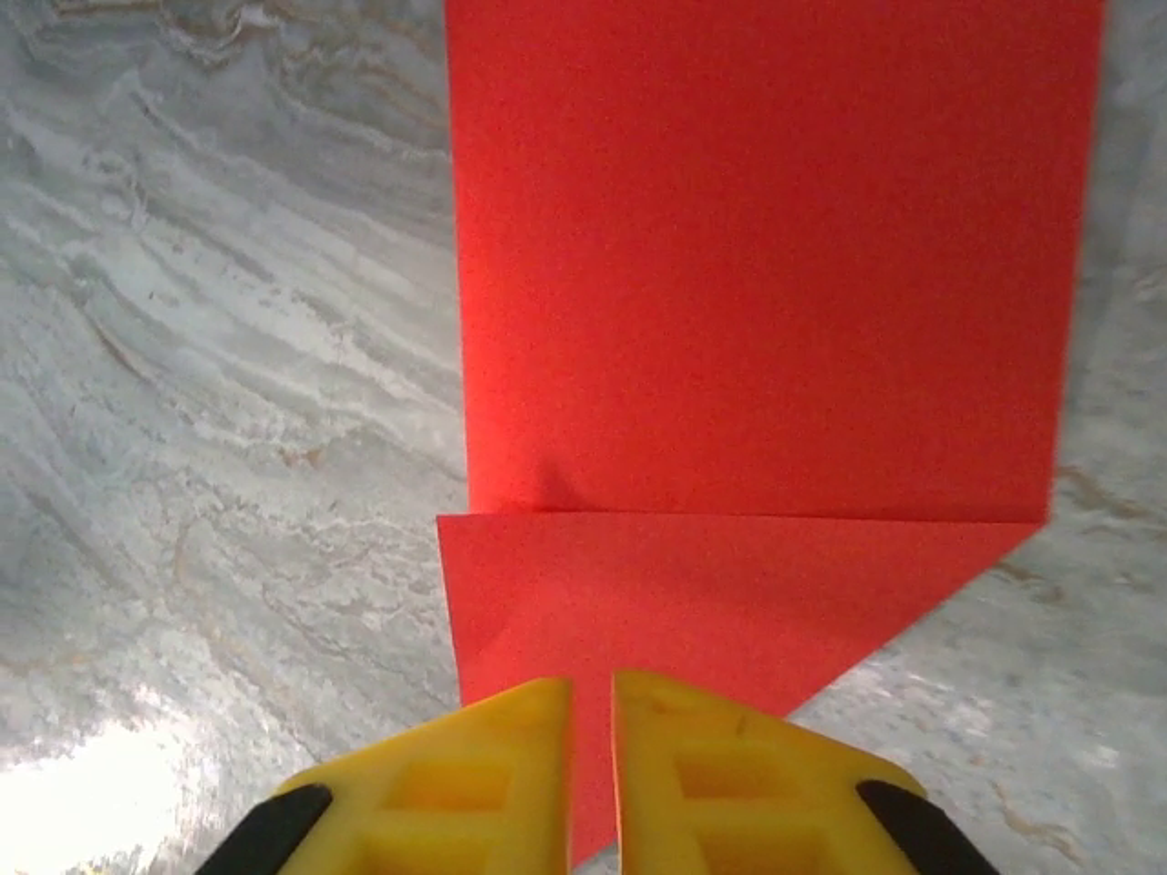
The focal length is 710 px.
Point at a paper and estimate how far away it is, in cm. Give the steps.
Location: (768, 232)
Edge pixels: (464, 348), (1064, 354)
Span in the image = sqrt((1064 - 464)^2 + (354 - 348)^2) = 600 px
Actual span: about 9.9 cm
Distance from the camera = focal length * actual span / span in the image = 710 * 9.9 / 600 = 11.7 cm
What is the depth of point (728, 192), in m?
0.114
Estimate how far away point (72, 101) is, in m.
0.166
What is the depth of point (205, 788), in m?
0.191
